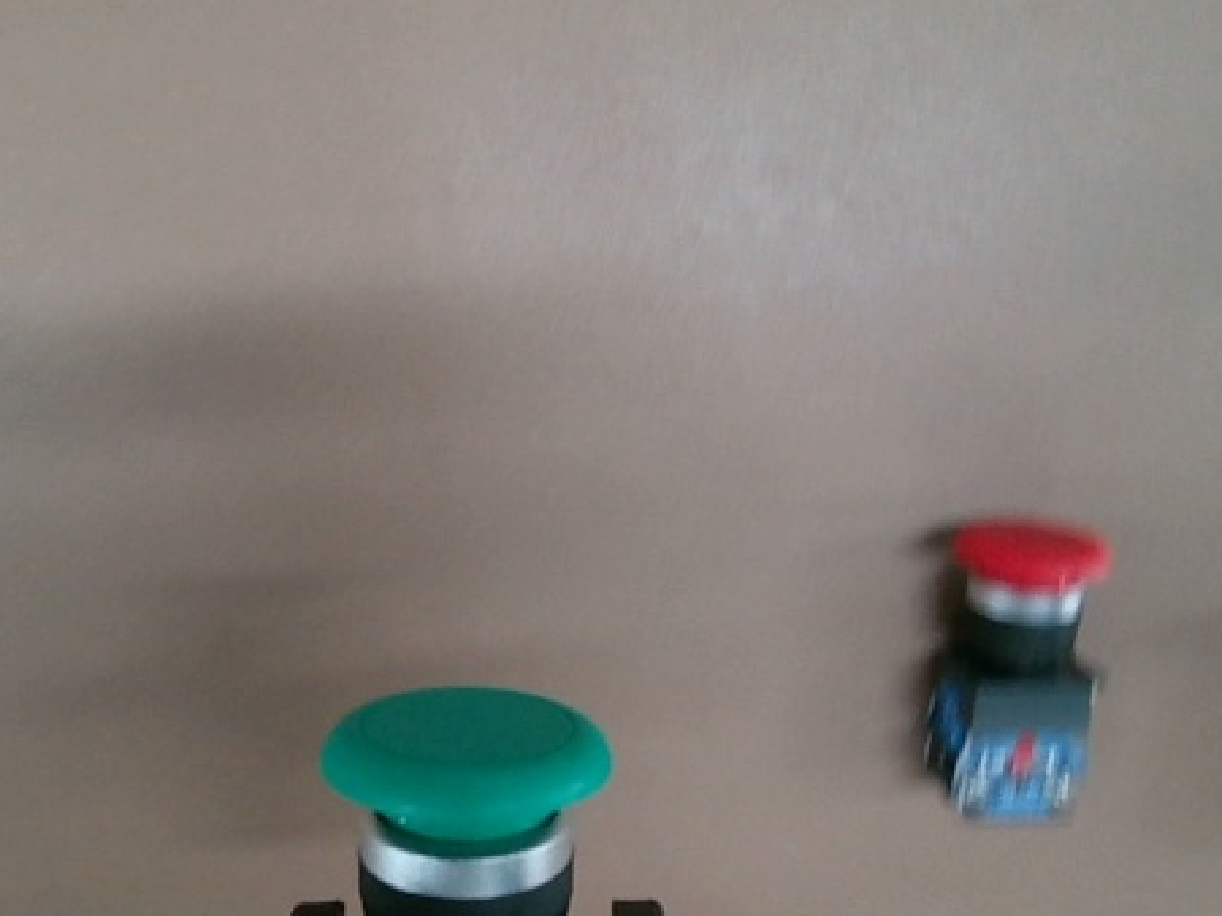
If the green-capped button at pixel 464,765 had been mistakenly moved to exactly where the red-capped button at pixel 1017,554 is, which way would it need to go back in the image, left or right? left
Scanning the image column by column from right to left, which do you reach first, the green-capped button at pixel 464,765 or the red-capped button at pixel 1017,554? the red-capped button
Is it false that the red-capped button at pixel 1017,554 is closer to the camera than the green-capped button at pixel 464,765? yes
